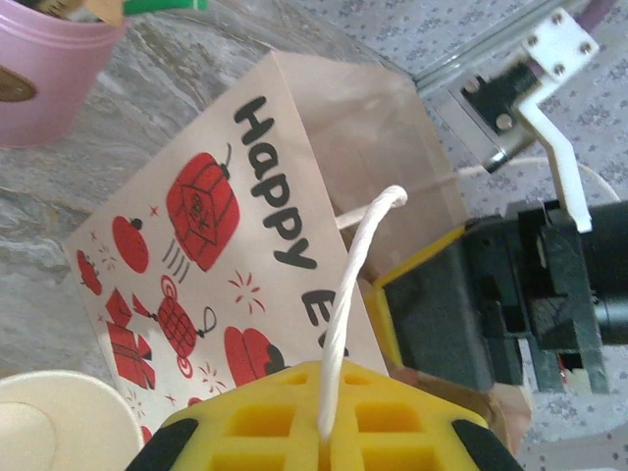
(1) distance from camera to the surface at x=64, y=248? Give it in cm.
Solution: 30.2
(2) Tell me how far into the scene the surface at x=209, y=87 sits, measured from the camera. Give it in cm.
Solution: 45.8
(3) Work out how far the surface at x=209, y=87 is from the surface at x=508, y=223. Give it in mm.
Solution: 412
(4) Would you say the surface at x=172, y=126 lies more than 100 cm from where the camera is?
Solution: No.
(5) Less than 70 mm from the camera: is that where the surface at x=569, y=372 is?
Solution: No.
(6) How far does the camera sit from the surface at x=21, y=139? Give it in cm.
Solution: 29.3
